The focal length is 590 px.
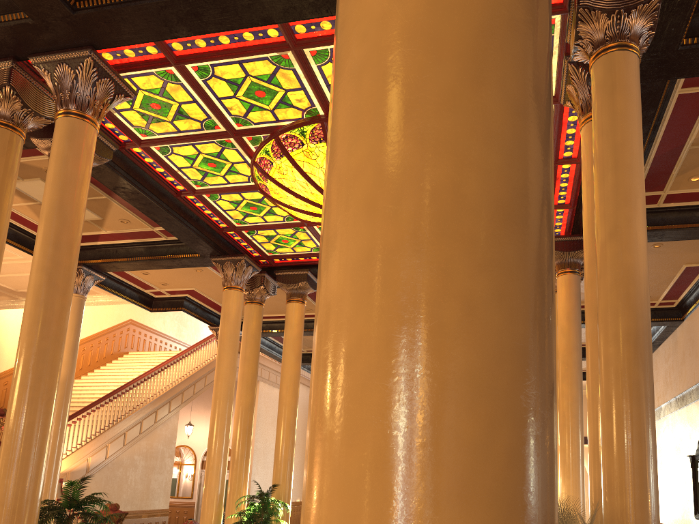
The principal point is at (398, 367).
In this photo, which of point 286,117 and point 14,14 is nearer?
point 14,14

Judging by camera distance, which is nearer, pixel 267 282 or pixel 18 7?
pixel 18 7

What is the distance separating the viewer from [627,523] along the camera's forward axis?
3760 mm

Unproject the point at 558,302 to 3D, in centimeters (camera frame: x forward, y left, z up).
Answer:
(904, -246, 99)

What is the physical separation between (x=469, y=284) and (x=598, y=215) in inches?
156

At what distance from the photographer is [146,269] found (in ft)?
35.8

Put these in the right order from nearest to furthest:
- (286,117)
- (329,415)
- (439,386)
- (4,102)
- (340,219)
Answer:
(439,386)
(329,415)
(340,219)
(4,102)
(286,117)

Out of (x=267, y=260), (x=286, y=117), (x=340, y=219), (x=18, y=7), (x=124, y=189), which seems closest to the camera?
(x=340, y=219)

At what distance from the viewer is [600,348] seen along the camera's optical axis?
4.12m

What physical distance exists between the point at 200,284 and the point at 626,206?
1026 cm

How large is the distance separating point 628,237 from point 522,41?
11.9ft

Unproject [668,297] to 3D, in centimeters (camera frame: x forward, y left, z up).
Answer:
(1264, -578, 150)

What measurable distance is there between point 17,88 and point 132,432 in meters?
10.2

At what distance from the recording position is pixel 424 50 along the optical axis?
780 mm

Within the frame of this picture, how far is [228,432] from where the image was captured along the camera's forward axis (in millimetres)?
9791

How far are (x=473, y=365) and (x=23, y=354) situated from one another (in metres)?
5.34

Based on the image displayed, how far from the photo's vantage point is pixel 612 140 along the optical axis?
429 cm

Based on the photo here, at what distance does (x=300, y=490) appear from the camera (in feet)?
83.7

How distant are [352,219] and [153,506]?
53.4 ft

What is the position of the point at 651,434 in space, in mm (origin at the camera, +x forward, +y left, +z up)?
(3881, -1676, -440)

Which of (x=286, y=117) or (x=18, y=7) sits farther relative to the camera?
(x=286, y=117)

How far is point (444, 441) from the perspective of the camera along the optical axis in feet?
2.23

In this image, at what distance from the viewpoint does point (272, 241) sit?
10.2 m
